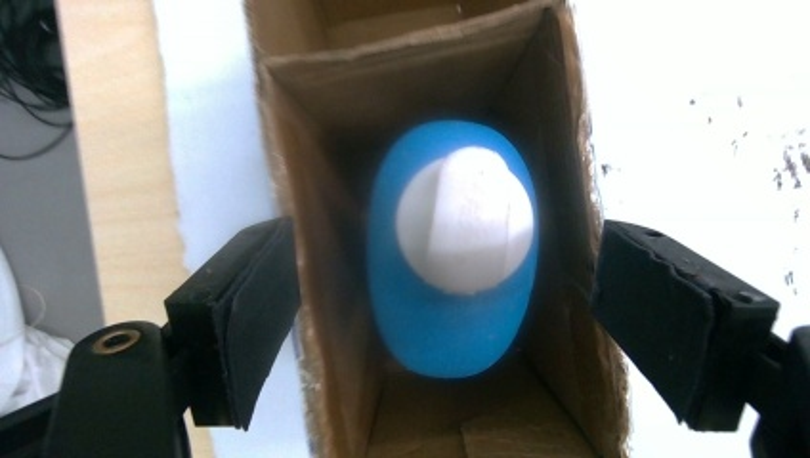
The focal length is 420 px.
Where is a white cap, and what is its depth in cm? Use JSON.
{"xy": [451, 249], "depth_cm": 9.4}
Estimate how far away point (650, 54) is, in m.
0.287
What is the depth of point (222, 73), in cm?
30.5
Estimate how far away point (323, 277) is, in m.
0.152
